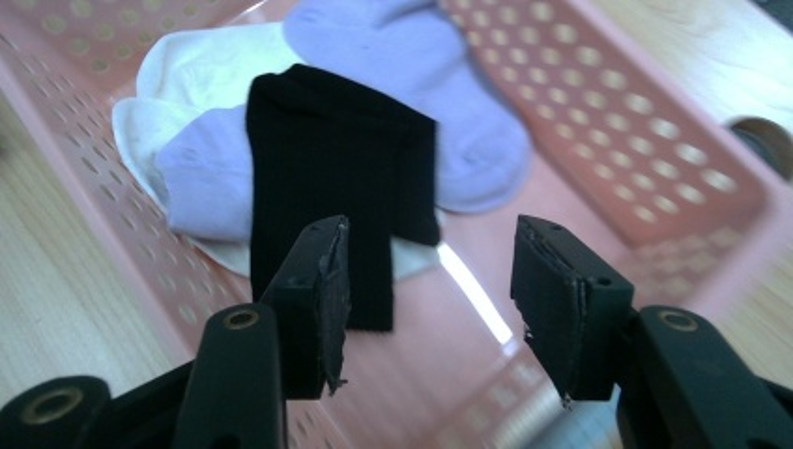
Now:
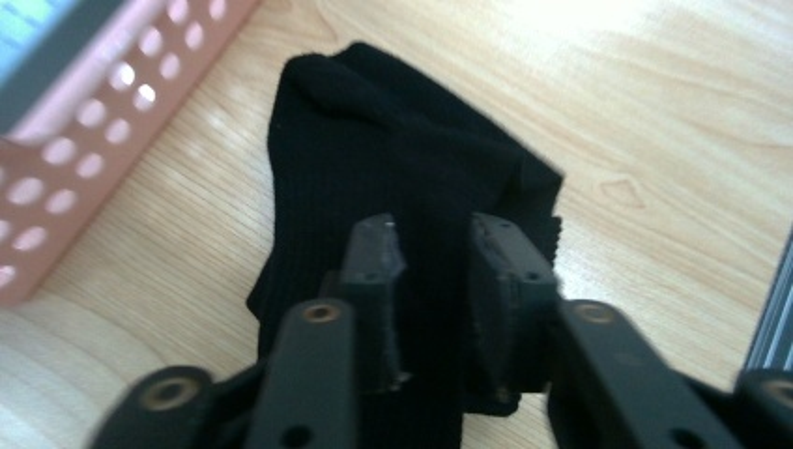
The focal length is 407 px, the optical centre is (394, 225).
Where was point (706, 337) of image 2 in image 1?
out of view
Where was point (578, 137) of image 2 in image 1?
out of view
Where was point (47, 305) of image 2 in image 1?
out of view
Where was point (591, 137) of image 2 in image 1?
out of view
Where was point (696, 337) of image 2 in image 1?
out of view
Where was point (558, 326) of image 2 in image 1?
on the gripper
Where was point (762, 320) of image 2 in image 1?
out of view
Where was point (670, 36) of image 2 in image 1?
out of view
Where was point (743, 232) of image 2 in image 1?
out of view
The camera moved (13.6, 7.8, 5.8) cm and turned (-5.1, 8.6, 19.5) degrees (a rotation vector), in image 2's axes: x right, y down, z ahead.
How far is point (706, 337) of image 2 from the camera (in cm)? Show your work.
In image 1: out of view, so can't triangulate
Depth ≈ 17.4 cm
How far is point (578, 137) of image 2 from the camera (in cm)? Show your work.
In image 1: out of view, so can't triangulate
Depth ≈ 18.4 cm
